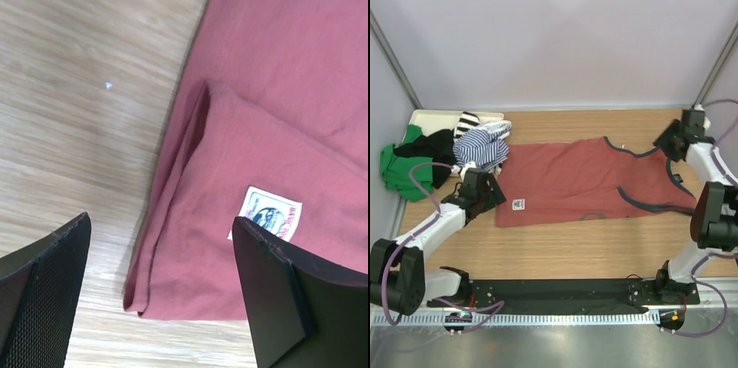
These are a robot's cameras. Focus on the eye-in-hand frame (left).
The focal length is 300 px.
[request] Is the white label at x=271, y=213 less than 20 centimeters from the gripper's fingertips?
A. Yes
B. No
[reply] A
